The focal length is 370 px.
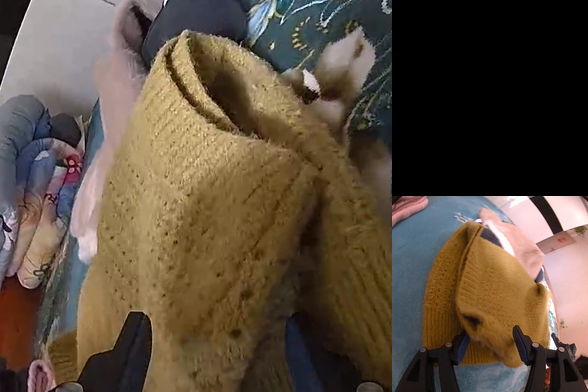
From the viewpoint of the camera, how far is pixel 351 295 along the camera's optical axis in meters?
0.104

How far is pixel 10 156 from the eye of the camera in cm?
118.1

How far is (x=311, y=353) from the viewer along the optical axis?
0.278 ft

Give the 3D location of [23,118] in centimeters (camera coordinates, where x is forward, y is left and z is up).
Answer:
(138.5, 70.6, 32.7)

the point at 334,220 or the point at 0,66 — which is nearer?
the point at 334,220

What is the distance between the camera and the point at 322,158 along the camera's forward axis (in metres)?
0.123

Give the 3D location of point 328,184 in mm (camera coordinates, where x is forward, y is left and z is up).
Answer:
(118, -44, 4)

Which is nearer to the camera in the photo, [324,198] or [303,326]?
[303,326]

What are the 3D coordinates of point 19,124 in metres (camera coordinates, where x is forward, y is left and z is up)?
(1.334, 0.701, 0.293)

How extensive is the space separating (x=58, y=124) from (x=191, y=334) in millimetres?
1535

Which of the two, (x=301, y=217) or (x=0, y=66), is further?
(x=0, y=66)

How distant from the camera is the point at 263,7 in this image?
1.043 ft

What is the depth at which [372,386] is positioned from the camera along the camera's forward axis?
0.228 ft

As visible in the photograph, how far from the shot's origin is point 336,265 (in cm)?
11.0

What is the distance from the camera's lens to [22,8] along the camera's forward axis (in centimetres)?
155.7

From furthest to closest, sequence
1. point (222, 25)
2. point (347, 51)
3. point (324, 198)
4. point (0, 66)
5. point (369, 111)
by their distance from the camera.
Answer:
point (0, 66) > point (222, 25) > point (347, 51) > point (369, 111) > point (324, 198)

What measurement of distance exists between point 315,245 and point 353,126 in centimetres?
7.4

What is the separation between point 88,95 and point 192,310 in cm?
194.7

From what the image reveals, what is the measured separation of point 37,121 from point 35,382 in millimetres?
1202

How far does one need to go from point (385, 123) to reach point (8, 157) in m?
1.268

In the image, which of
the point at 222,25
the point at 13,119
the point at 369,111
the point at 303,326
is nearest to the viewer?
the point at 303,326

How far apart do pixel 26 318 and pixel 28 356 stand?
0.156 m

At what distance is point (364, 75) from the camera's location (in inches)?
6.38
